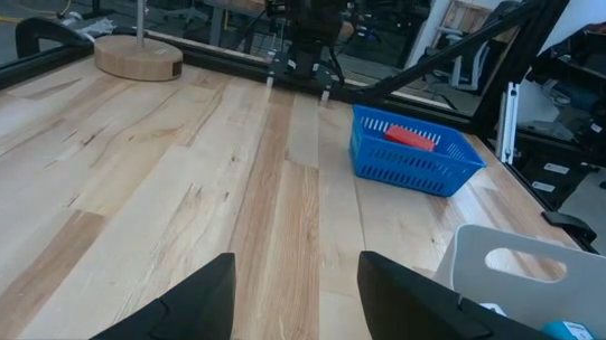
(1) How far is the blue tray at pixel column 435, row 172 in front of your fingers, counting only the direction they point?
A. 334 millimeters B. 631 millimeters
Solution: A
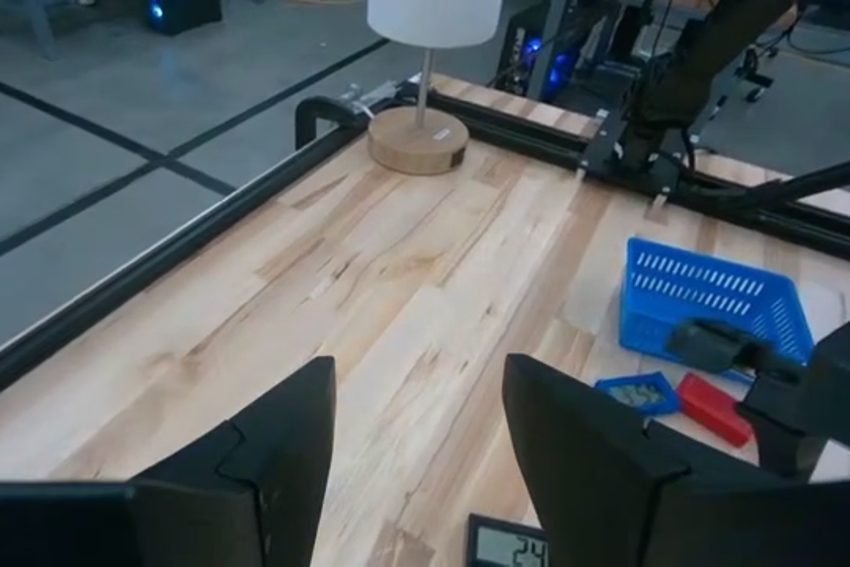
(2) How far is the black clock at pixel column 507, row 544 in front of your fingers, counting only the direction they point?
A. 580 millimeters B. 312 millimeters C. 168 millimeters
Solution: C
